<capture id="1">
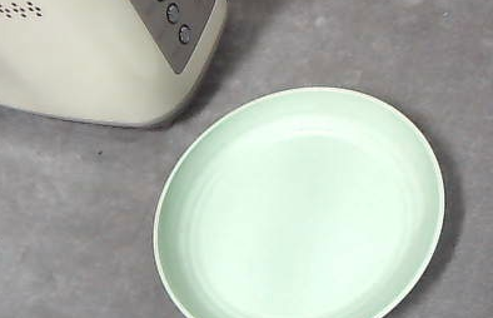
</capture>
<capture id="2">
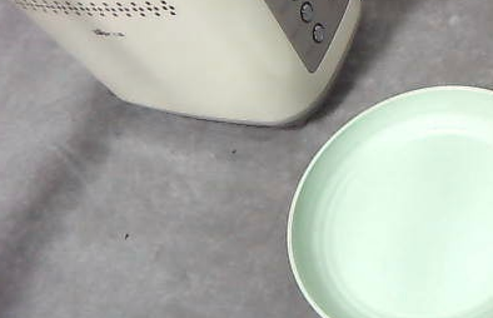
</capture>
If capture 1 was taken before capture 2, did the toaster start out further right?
No
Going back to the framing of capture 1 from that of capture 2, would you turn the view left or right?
Right
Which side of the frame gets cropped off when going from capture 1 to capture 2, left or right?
Right
